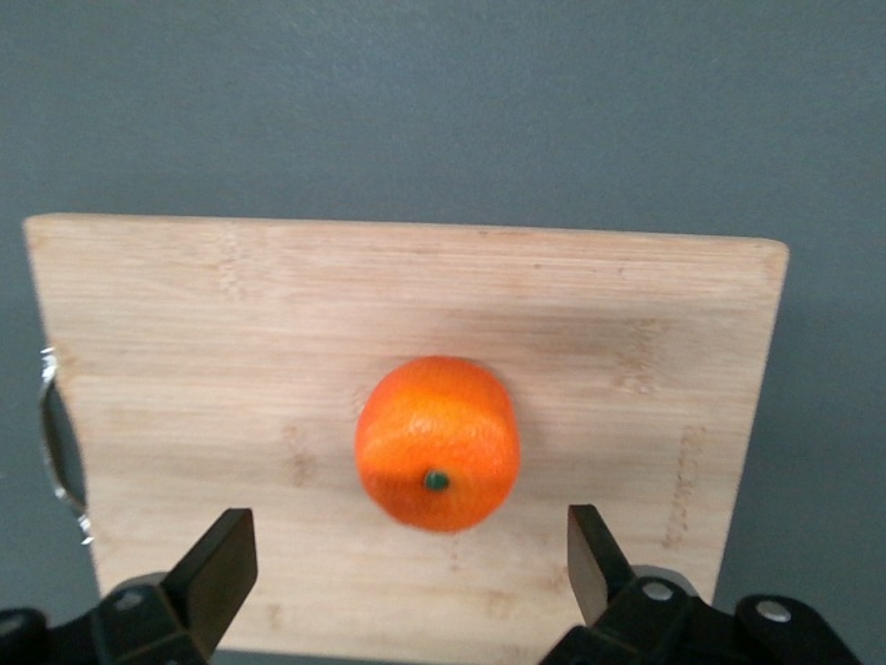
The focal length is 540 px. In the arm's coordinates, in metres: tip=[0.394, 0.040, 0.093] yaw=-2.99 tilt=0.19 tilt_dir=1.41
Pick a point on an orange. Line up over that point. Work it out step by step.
Orange: pixel (438, 439)
Spot straight below the gripper: (425, 478)
Error right in the image ≈ 0.004 m
Error up in the image ≈ 0.016 m
Image right, in the arm's axes = (cos(yaw), sin(yaw)) = (cos(-2.99), sin(-2.99)) = (-0.989, -0.151)
Image up, in the arm's axes = (-sin(yaw), cos(yaw)) = (0.151, -0.989)
Move = error right × image right + error up × image up = 0.004 × (-0.989, -0.151) + 0.016 × (0.151, -0.989) = (-0.002, -0.016) m
Target = tip + move = (0.394, 0.040) + (-0.002, -0.016) = (0.392, 0.024) m
Distance to move = √((-0.002)² + (-0.016)²) = 0.016 m
Lined up already (within 0.02 m)? 0.016 < 0.02, so yes
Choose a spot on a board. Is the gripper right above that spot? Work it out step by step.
Board: pixel (226, 347)
Spot straight below the gripper: (425, 478)
Error right in the image ≈ -0.097 m
Error up in the image ≈ 0.035 m
Image right, in the arm's axes = (cos(yaw), sin(yaw)) = (cos(-2.99), sin(-2.99)) = (-0.989, -0.151)
Image up, in the arm's axes = (-sin(yaw), cos(yaw)) = (0.151, -0.989)
Move = error right × image right + error up × image up = -0.097 × (-0.989, -0.151) + 0.035 × (0.151, -0.989) = (0.101, -0.020) m
Target = tip + move = (0.394, 0.040) + (0.101, -0.020) = (0.495, 0.020) m
Distance to move = √(0.101² + (-0.020)²) = 0.103 m
Lined up (within 0.02 m)? 0.103 ≥ 0.02, so no
